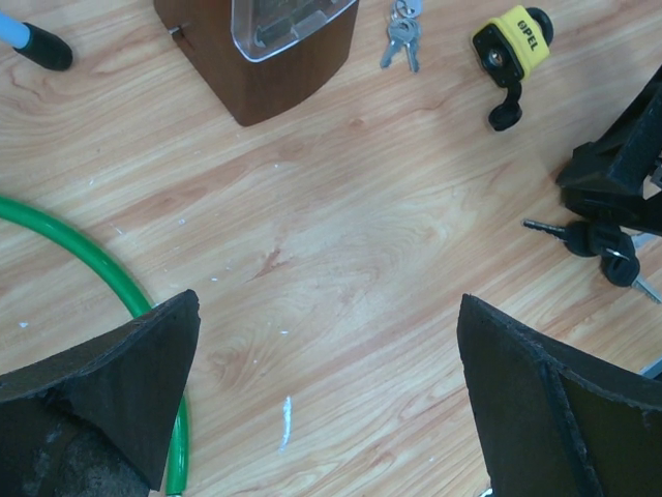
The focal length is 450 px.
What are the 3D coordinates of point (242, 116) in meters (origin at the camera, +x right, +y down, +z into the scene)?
(-0.055, -0.081, 0.277)

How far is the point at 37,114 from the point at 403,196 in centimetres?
23.2

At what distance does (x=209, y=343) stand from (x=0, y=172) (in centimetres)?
15.5

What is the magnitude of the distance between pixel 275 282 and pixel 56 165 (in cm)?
14.6

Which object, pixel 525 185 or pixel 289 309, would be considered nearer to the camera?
pixel 289 309

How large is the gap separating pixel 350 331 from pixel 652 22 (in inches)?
14.50

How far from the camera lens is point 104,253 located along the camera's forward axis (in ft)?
0.843

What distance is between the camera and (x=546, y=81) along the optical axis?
345 mm

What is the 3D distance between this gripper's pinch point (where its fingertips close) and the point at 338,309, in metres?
0.142

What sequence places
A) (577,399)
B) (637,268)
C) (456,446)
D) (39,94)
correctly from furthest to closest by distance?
(637,268) > (456,446) > (39,94) > (577,399)

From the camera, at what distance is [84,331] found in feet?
0.838

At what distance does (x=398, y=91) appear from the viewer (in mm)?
316

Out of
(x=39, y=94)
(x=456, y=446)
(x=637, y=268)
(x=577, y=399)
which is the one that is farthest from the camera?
(x=637, y=268)

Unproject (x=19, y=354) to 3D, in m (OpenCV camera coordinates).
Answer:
(-0.174, 0.059, 0.247)

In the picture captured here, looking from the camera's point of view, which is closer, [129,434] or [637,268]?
[129,434]

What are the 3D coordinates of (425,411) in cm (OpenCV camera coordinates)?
(6.3, 10.8, 29.5)

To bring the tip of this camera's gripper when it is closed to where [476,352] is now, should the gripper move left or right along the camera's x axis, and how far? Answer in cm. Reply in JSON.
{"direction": "right", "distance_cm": 4.4}

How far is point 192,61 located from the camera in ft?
0.919

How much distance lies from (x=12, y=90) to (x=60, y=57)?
35 mm

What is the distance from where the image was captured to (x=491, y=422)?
0.386 ft

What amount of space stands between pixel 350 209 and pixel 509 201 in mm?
121

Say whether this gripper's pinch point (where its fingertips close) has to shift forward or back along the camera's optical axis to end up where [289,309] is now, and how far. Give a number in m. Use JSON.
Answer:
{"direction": "forward", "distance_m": 0.133}

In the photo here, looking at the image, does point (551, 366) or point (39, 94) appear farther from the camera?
point (39, 94)

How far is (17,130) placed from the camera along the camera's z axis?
0.850ft

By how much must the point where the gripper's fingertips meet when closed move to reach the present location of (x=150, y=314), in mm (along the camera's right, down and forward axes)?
(-47, -1, -30)

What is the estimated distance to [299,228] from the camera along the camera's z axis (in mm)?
290

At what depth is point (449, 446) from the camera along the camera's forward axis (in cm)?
29.6
